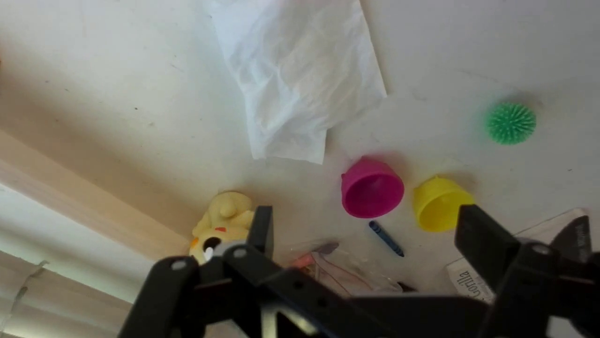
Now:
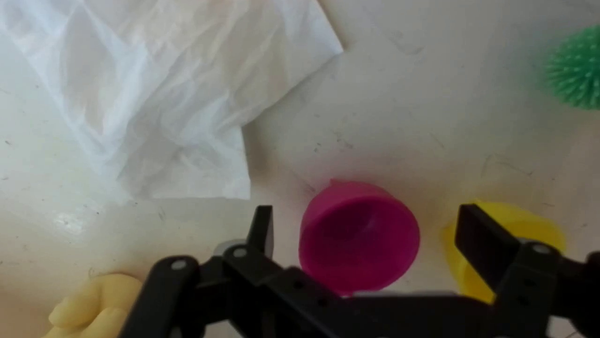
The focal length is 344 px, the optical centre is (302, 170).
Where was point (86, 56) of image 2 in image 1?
[270, 94]
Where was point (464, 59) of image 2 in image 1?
[447, 106]
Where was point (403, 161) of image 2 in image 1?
[402, 151]
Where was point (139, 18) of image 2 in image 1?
[299, 80]
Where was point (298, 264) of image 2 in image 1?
[331, 197]
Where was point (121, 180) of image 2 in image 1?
[265, 150]
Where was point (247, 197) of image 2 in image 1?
[321, 163]
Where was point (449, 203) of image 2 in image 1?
[420, 175]
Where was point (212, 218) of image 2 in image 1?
[293, 168]
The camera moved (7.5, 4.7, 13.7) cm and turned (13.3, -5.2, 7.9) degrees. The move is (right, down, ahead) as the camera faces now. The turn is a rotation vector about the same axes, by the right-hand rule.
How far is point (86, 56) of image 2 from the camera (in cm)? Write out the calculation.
Same point in image 1: (270, 94)
Lens distortion: small
With the camera's turn undone = (270, 94) rotated by (-13.3, 5.2, -7.9) degrees = (297, 178)
Parallax in x = 297 - 86 = 211 px
Pixels from centre = 297 - 302 = -5 px
Depth = (focal length × move right - pixels from centre × move ahead) / parallax = (344 × 7.5 - (-5) × 13.7) / 211 = (2580 - (-68.5)) / 211 = 2648.5 / 211 = 12.6 cm
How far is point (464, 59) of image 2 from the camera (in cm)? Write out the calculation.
Same point in image 1: (447, 106)
Lens distortion: small
With the camera's turn undone = (447, 106) rotated by (-13.3, 5.2, -7.9) degrees = (476, 164)
Parallax in y = 164 - 59 = 105 px
Pixels from centre = 164 - 170 = -6 px
Depth = (focal length × move down - pixels from centre × move ahead) / parallax = (344 × 4.7 - (-6) × 13.7) / 105 = (1616.8 - (-82.2)) / 105 = 1699 / 105 = 16.2 cm
